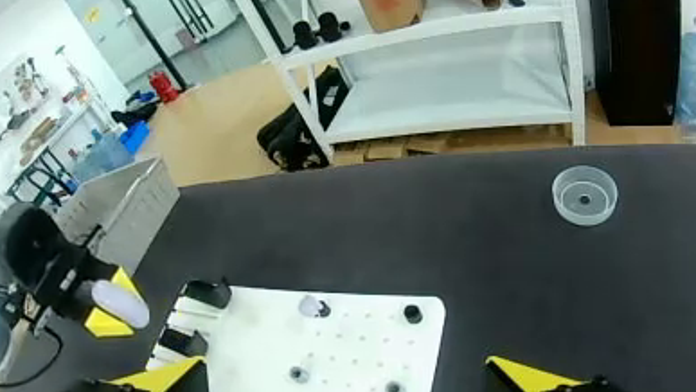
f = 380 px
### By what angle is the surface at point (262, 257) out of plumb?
90°

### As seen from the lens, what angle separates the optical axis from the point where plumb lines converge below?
52°

